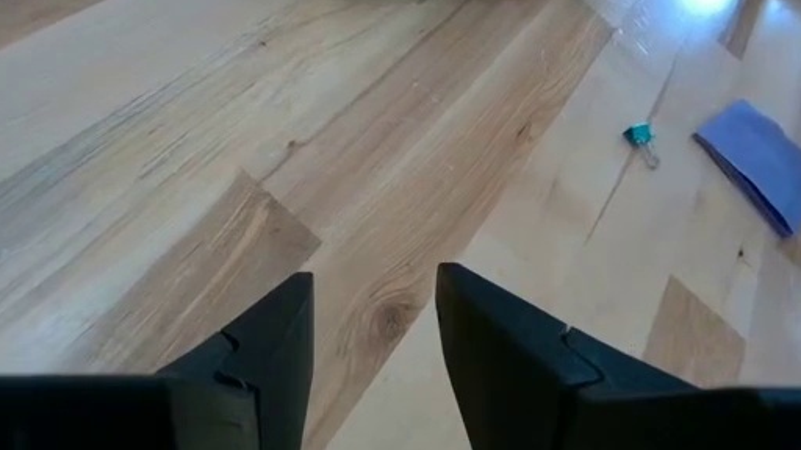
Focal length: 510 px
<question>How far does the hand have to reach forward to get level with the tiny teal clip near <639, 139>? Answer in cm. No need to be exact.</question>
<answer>17 centimeters</answer>
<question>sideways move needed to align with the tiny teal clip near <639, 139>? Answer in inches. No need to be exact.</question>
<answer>Right by 6 inches</answer>
